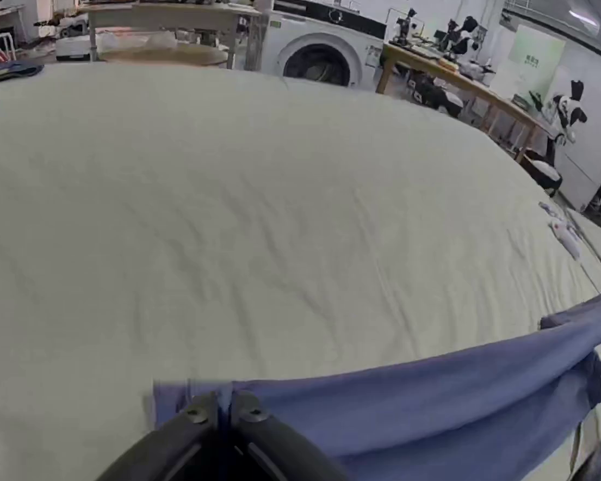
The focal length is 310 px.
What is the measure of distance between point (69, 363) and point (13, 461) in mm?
88

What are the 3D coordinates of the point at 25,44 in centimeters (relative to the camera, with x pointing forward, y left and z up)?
(281.5, 394.9, 324.6)

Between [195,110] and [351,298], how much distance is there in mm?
449

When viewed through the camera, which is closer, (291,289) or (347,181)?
(291,289)

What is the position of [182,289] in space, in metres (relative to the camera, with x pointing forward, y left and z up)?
(0.254, 0.102, -0.043)

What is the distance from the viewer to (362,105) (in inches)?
33.83

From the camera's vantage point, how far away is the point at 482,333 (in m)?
0.349

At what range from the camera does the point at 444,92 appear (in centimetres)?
384.4

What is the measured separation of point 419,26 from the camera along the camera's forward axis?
549.0cm

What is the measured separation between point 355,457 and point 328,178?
1.262ft

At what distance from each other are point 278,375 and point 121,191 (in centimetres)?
26.3

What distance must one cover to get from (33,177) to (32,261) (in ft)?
0.493

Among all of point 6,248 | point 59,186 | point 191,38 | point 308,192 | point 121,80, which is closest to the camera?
point 6,248

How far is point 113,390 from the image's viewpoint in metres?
0.173

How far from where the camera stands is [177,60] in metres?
1.317

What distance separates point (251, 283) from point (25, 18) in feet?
20.269

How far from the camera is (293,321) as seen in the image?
0.272 meters

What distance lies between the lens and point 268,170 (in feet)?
1.434

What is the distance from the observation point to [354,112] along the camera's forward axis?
2.561 feet

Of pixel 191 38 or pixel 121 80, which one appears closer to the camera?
pixel 121 80

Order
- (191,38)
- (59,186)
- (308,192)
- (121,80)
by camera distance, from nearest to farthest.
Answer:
(59,186) → (308,192) → (121,80) → (191,38)

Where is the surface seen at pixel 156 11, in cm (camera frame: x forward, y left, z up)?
(105.0, 56.8, 106.1)
